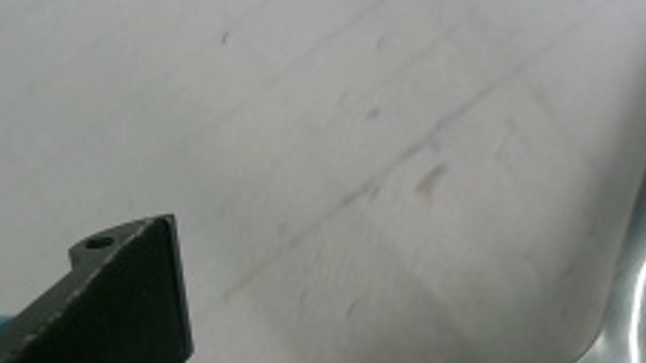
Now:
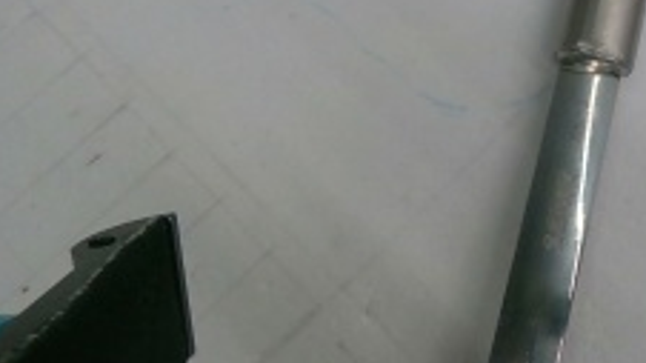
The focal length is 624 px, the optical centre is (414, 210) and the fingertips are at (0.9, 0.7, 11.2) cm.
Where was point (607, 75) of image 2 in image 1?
out of view
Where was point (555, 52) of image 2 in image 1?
out of view
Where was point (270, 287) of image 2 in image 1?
[450, 62]
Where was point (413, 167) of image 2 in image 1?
out of view
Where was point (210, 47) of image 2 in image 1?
out of view
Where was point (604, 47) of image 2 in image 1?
out of view
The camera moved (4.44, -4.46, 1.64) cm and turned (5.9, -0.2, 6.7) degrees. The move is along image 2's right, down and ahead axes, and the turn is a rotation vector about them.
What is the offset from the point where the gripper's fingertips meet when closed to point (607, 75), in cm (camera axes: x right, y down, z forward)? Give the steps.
Same point in image 1: out of view, so can't triangulate
Depth by eye: about 16.9 cm
Right of the camera = (x - centre x) * depth / focal length = (607 - 414) * 16.9 / 624 = 5.2 cm
Down from the camera = (y - centre y) * depth / focal length = (75 - 210) * 16.9 / 624 = -3.7 cm
Offset = (right, down, depth) - fingertips = (5.2, -3.7, 16.9) - (0.9, 0.7, 11.2) = (4.3, -4.4, 5.7) cm
Is that point where the fingertips would close? no
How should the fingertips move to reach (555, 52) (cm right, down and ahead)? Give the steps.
Same point in image 1: out of view, so can't triangulate
Depth by eye: about 16.9 cm
Right of the camera = (x - centre x) * depth / focal length = (555 - 414) * 16.9 / 624 = 3.8 cm
Down from the camera = (y - centre y) * depth / focal length = (52 - 210) * 16.9 / 624 = -4.3 cm
Offset = (right, down, depth) - fingertips = (3.8, -4.3, 16.9) - (0.9, 0.7, 11.2) = (2.9, -5.0, 5.7) cm
Is that point where the fingertips would close? no
